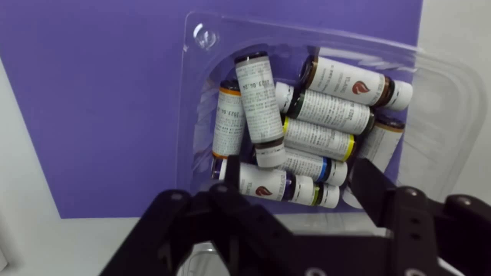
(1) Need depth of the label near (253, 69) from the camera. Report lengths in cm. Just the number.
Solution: 17.8
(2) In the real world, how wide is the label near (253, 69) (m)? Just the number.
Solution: 0.022
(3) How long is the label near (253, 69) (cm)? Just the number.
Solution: 5.4
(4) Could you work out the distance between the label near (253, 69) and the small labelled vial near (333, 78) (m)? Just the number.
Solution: 0.056
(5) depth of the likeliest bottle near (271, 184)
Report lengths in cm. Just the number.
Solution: 20.9
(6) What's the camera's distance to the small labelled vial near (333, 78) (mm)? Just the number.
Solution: 191
